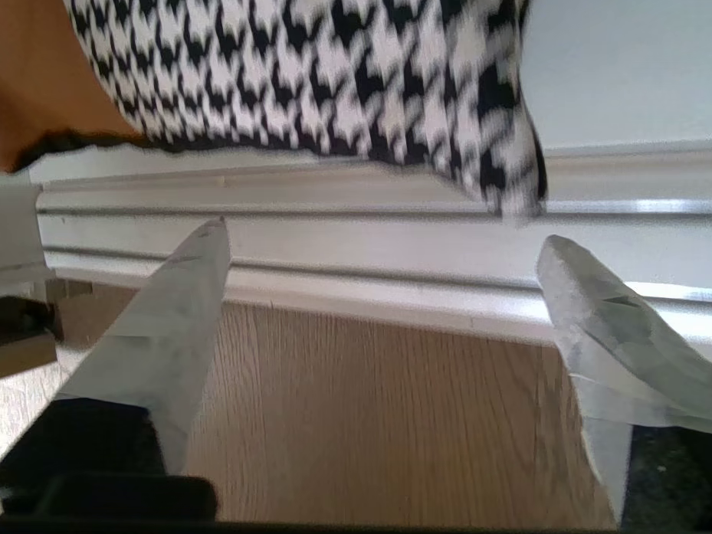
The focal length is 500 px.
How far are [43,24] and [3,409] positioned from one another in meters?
0.81

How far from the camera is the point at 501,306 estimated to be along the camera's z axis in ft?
0.93

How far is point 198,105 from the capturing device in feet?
0.73

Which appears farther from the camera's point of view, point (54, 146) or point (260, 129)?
point (54, 146)

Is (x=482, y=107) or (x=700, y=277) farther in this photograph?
(x=700, y=277)

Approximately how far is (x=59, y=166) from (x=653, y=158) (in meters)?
0.48

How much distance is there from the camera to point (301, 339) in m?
0.44

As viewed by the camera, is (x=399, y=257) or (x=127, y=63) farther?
(x=399, y=257)

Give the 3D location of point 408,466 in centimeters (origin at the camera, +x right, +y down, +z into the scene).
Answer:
(4.3, 16.4, 40.7)

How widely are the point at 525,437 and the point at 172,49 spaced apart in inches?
12.89

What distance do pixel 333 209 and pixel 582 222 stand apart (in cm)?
14.8

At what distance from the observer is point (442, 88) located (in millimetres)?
143

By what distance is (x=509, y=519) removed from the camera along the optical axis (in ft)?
1.20

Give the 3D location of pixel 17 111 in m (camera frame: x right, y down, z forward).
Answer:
(-0.223, -0.102, 0.315)

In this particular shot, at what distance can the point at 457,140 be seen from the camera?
146 mm

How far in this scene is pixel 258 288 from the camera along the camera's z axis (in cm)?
37.4

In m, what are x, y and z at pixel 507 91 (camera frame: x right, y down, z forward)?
(0.039, -0.045, 0.129)

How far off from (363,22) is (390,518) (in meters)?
0.40

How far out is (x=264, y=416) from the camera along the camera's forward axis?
18.88 inches

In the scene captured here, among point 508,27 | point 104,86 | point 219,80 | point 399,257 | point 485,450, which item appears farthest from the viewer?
point 485,450

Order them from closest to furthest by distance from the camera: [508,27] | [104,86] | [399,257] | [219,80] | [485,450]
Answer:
[508,27] → [219,80] → [104,86] → [399,257] → [485,450]

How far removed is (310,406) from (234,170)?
22.2 cm

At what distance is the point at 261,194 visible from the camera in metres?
0.35
